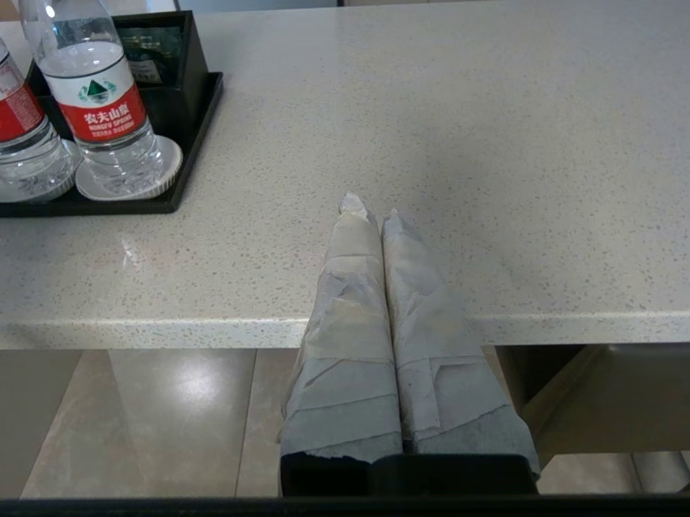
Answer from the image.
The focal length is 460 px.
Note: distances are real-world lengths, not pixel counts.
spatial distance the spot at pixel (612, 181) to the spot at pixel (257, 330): 32.6 cm.
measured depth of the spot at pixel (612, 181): 40.1 cm.
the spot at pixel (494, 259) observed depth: 34.8 cm.
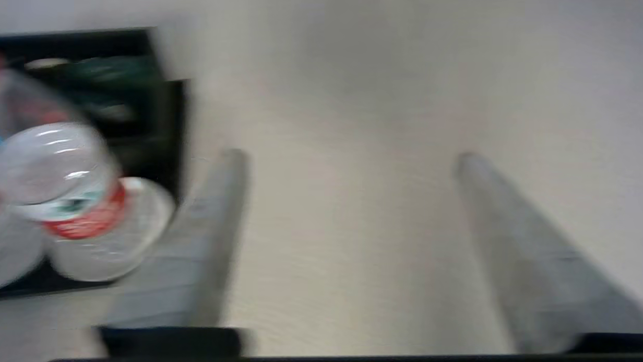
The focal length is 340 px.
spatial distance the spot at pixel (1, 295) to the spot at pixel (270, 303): 22.0 cm.
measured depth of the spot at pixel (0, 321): 26.8 cm.
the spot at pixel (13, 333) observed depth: 26.3 cm.
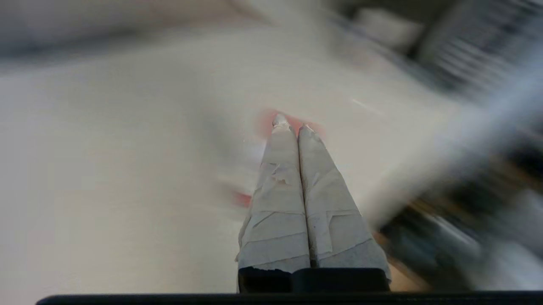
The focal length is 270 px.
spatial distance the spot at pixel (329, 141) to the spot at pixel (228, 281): 32.5 cm.
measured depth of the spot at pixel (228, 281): 35.8 cm.
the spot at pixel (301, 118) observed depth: 56.3 cm.
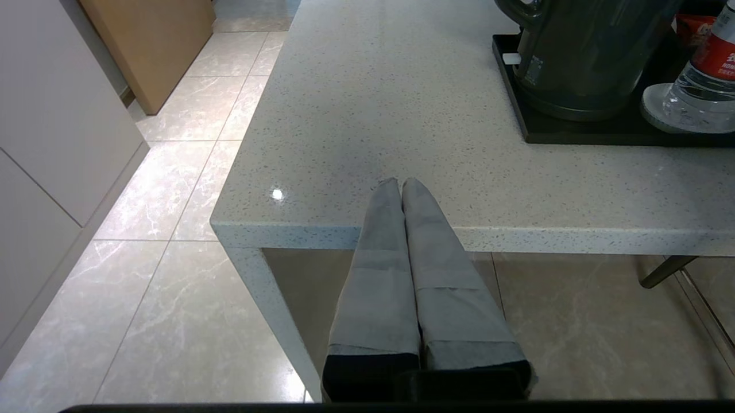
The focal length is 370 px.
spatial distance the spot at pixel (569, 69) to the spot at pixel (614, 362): 120.2 cm.
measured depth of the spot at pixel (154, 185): 193.3 cm.
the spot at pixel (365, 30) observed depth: 59.5 cm.
